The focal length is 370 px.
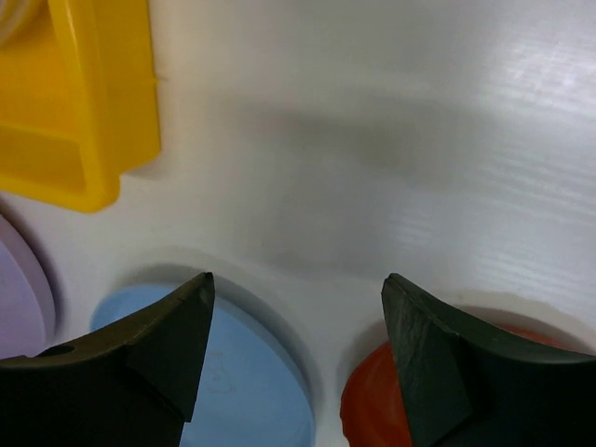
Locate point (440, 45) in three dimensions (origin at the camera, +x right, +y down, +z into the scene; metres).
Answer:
(0.058, -0.079, 0.157)

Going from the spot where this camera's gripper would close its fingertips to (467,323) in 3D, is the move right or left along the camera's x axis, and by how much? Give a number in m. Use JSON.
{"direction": "right", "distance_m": 0.043}

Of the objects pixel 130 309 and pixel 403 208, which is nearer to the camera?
pixel 403 208

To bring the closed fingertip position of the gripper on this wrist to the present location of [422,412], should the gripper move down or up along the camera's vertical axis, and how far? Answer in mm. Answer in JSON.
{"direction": "down", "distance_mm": 31}

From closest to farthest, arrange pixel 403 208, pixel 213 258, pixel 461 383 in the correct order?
pixel 461 383 < pixel 403 208 < pixel 213 258

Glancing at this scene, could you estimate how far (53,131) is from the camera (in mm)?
250

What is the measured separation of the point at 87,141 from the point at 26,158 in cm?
8.5

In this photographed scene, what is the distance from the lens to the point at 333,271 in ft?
0.73

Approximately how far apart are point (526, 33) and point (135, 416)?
0.608ft

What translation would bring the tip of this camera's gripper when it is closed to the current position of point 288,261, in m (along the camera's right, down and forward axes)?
(-0.008, -0.001, 0.081)

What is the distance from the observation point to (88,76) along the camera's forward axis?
0.16 m

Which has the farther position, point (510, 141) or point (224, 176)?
point (224, 176)

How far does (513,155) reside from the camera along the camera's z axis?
0.16 metres

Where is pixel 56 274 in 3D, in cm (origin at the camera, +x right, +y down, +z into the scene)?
(-21.9, 4.1, 31.9)

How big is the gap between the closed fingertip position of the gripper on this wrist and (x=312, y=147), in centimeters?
7.9

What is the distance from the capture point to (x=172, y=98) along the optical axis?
21.1 cm

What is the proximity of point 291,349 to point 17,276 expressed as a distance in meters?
0.27

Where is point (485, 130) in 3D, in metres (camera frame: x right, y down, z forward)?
(0.081, -0.044, 0.164)

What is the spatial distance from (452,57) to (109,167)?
16.6 cm

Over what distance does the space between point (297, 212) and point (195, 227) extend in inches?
2.98

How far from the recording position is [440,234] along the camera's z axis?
0.19 metres

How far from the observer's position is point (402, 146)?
0.586 ft

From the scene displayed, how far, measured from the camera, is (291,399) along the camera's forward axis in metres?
0.27

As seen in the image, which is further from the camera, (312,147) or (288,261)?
(288,261)

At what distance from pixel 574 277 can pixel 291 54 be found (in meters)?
0.17

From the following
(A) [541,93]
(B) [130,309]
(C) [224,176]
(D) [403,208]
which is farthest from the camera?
(B) [130,309]

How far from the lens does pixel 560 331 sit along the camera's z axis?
0.19 m
